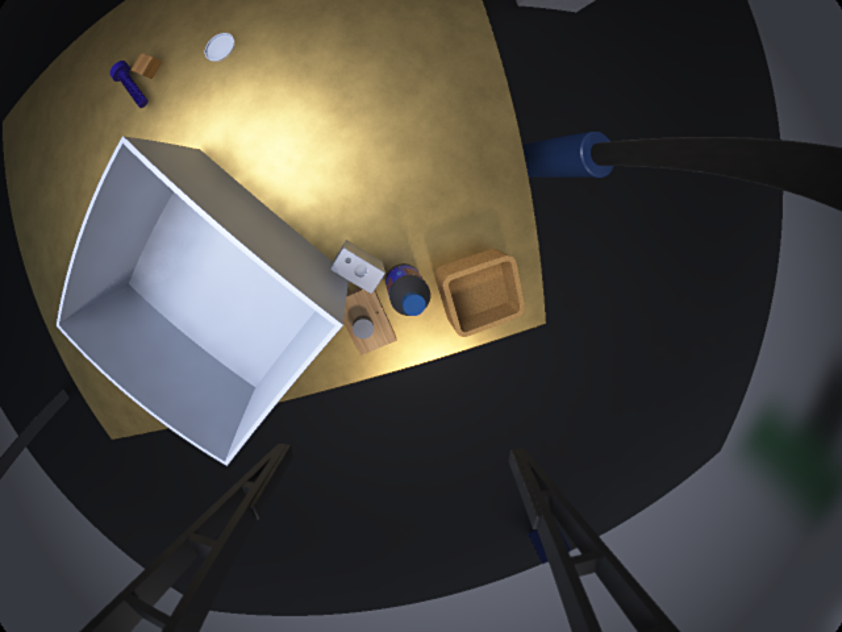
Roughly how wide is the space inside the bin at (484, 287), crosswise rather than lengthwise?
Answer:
9.4 cm
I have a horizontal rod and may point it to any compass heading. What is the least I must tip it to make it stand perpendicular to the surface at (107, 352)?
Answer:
0°
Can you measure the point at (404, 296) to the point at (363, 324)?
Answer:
11.5 cm
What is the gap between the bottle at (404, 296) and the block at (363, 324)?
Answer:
1.9 cm
